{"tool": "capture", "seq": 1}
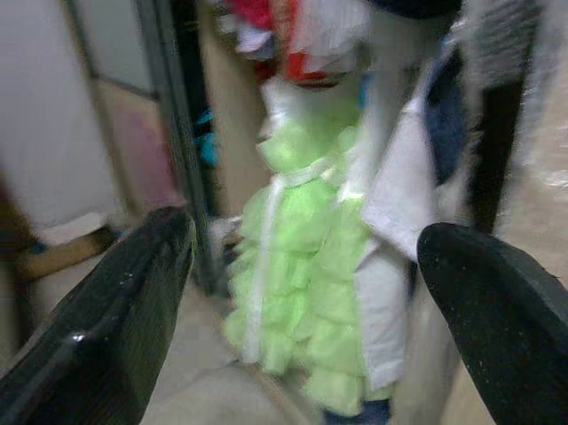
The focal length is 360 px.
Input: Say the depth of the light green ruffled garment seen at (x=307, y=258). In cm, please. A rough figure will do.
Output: 71
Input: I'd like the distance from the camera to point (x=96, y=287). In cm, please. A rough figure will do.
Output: 6
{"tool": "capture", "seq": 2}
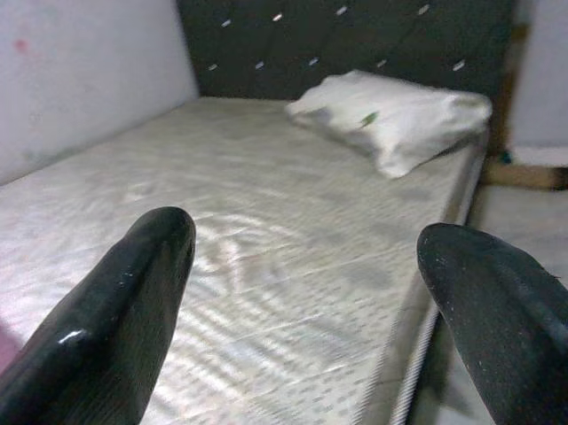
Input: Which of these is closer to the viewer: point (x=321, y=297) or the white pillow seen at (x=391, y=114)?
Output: point (x=321, y=297)
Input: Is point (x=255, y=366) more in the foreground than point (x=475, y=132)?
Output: yes
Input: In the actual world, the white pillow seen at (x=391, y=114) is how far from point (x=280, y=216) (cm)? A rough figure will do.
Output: 42
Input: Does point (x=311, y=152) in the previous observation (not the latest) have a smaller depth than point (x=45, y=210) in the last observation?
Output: yes
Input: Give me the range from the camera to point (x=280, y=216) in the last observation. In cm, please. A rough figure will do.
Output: 83
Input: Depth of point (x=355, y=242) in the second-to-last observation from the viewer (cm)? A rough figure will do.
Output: 56
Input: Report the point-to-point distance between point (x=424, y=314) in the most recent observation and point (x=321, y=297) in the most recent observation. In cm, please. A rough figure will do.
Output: 18
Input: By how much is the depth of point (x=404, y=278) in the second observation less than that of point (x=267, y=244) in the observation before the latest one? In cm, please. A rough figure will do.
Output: 11
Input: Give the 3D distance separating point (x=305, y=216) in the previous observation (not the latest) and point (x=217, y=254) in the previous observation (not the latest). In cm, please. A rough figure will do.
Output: 45
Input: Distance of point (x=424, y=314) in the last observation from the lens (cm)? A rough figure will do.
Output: 62
